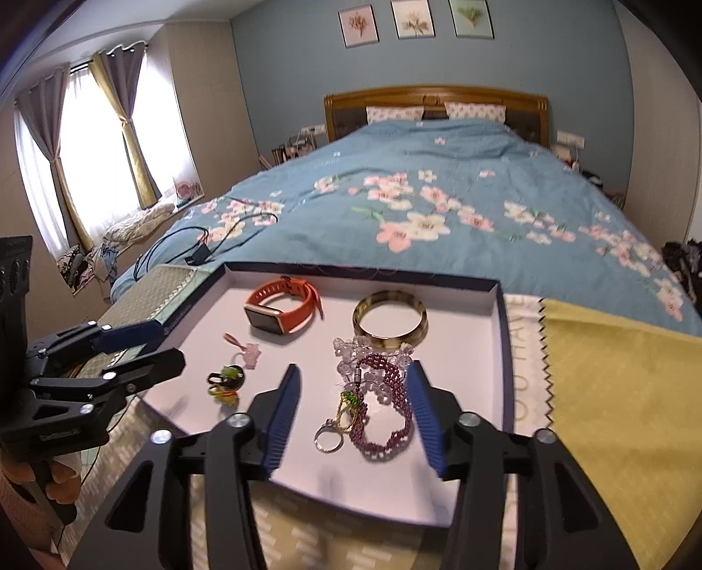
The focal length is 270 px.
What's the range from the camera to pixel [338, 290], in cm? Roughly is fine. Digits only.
26
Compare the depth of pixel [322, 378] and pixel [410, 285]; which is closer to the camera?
pixel [322, 378]
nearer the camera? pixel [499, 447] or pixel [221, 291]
pixel [499, 447]
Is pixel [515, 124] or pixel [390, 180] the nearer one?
pixel [390, 180]
